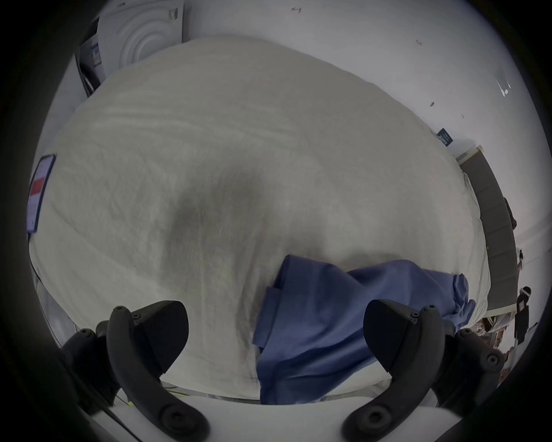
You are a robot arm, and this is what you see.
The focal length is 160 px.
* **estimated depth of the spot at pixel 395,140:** 13 inches
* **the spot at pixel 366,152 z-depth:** 10 inches
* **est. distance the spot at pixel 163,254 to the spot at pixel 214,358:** 4 inches
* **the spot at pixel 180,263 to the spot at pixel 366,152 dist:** 13 inches
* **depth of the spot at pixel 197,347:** 4 inches
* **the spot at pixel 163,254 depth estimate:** 5 inches
